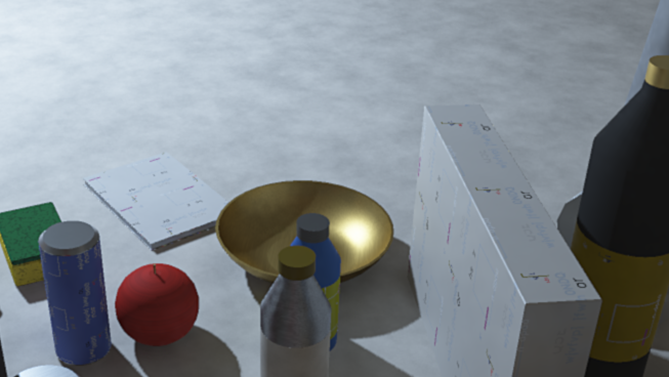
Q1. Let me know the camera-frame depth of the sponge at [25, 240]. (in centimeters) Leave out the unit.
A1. 98.1

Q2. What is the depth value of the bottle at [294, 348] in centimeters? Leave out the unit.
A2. 75.1

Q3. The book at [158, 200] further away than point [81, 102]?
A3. no

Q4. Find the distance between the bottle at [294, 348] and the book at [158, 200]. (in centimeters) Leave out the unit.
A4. 41.2

